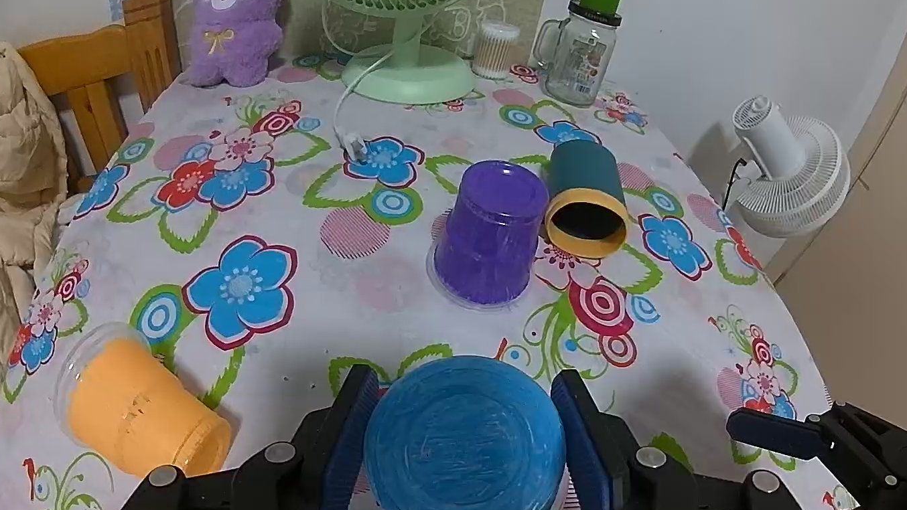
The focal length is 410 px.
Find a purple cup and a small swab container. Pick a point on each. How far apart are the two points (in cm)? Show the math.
Purple cup: at (490, 236), depth: about 23.7 cm
Small swab container: at (497, 49), depth: about 51.1 cm
Difference in the image plane: about 28.6 cm
Depth difference = 51.1 - 23.7 = 27.4 cm
Total distance = sqrt(difference in the image plane^2 + depth difference^2) = sqrt(28.6^2 + 27.4^2) = 39.6 cm
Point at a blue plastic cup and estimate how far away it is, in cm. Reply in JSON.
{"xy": [465, 447], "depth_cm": 9.8}
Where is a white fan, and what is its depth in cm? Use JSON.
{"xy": [792, 176], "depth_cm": 58.8}
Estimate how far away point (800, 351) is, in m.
0.295
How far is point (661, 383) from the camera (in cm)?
25.7
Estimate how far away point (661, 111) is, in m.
0.709
